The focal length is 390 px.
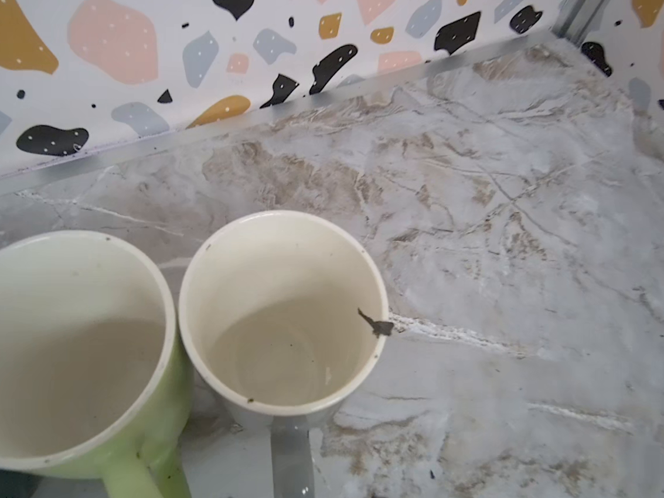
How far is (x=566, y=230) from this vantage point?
1.089 ft

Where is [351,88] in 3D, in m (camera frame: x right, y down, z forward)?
(0.017, -0.143, 0.407)

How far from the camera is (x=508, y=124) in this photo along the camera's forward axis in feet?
1.286

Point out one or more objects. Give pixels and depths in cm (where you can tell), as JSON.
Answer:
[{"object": "grey mug", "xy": [280, 307]}, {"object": "green mug", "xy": [43, 344], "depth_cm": 15.8}]

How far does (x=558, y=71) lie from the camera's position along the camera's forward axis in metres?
0.448

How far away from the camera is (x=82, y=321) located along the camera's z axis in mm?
170

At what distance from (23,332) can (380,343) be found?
5.64 inches

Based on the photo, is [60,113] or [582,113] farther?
[582,113]

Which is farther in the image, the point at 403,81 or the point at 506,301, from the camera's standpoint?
the point at 403,81

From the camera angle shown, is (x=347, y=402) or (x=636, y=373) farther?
(x=636, y=373)

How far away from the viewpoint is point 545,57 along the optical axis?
45.9 cm

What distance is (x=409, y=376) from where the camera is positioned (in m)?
0.248

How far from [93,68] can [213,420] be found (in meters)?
0.251

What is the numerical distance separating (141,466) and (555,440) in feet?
0.776

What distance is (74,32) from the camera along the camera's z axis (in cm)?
27.1

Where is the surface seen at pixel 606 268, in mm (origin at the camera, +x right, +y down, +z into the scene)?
(209, 16, 317)

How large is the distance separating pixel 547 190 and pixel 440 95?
0.423 feet

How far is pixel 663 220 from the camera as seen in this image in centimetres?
35.3
